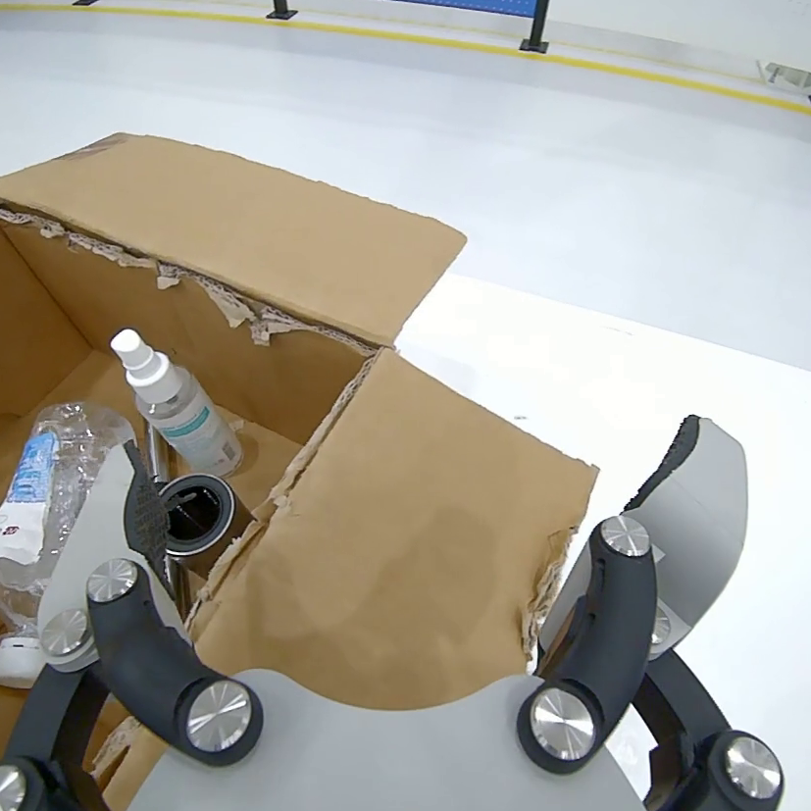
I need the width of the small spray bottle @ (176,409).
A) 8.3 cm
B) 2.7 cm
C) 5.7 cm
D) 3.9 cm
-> D) 3.9 cm
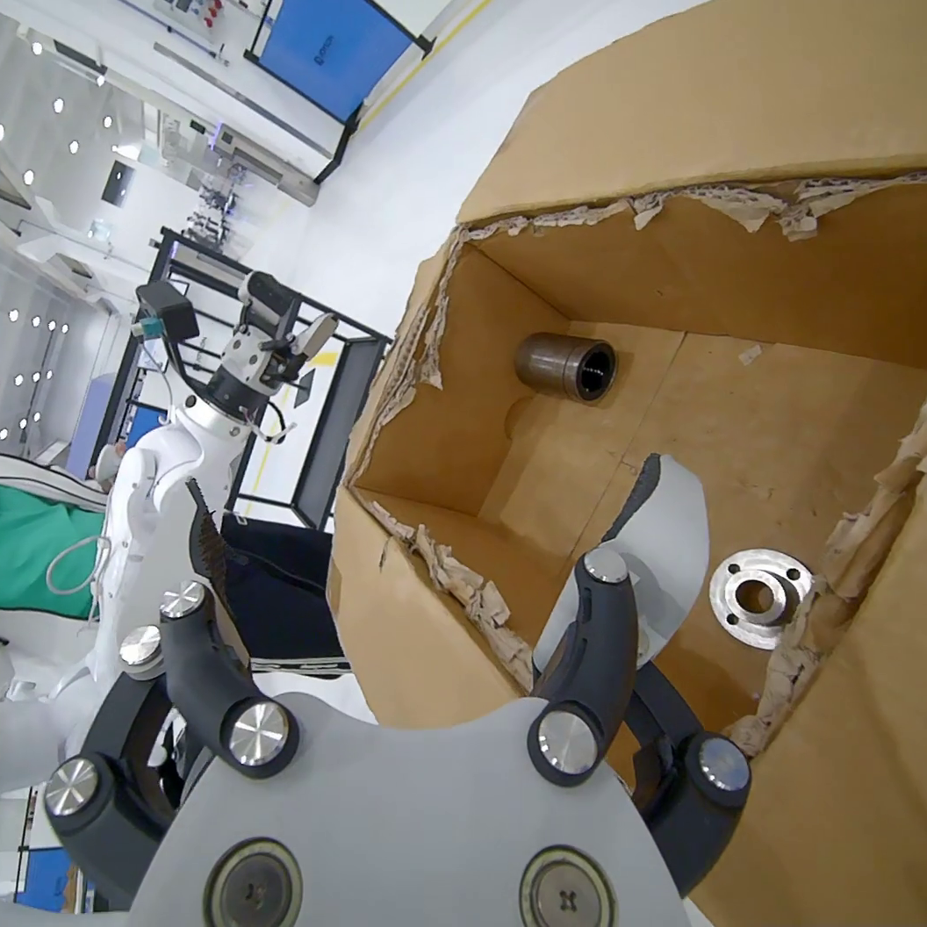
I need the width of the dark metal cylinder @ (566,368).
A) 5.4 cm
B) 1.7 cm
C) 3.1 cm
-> A) 5.4 cm
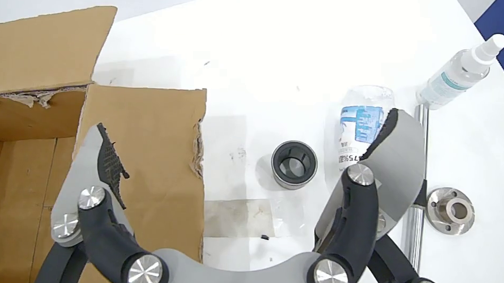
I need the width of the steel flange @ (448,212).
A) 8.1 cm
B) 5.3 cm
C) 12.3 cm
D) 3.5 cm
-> B) 5.3 cm
